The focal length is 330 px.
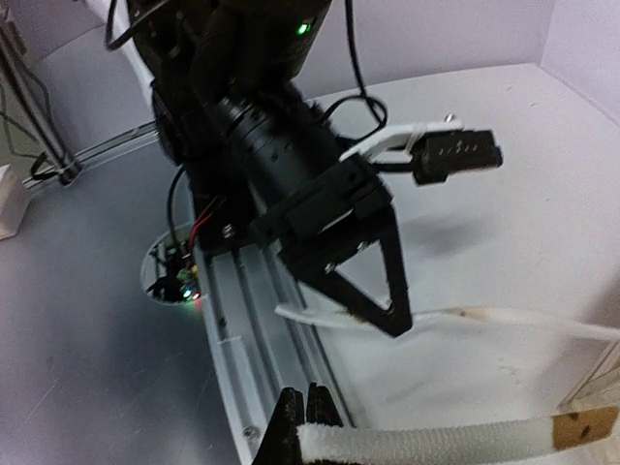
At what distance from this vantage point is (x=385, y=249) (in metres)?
0.178

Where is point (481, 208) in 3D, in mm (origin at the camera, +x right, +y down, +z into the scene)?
(206, -29, 348)

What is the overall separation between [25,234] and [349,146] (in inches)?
20.06

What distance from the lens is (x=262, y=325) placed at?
0.932ft

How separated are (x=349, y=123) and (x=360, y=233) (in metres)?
0.341

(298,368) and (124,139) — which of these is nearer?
(298,368)

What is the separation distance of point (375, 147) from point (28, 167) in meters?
0.587

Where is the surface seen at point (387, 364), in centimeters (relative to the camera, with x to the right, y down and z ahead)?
(7.0, 11.0, 25.9)

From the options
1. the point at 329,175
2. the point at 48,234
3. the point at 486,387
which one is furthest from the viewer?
the point at 48,234

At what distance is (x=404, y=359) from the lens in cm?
26.0

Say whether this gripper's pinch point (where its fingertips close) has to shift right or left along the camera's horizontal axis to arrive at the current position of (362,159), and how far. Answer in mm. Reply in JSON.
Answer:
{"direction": "right", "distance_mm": 27}

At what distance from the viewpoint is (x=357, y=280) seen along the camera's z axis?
312 millimetres

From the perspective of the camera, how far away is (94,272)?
33.9 cm

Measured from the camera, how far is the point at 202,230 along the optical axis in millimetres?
343

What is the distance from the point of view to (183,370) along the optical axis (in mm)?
262

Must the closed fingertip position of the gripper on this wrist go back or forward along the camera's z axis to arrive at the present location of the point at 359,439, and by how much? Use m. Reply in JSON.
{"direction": "back", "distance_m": 0.030}

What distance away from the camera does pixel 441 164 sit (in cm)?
16.8

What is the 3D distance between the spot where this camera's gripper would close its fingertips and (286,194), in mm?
108

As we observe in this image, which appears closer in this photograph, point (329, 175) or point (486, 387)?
point (329, 175)

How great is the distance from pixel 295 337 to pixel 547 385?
235mm

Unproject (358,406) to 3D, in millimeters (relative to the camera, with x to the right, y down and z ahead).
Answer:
(44, 138, 240)

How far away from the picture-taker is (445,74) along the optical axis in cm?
55.6

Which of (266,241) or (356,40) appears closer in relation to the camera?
(266,241)

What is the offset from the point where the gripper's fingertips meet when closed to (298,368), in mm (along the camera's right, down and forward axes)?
(-5, 59, 163)

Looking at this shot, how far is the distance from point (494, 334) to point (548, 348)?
61mm

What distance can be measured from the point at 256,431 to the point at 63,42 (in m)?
0.537

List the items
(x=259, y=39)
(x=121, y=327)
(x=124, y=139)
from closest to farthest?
(x=259, y=39) → (x=121, y=327) → (x=124, y=139)
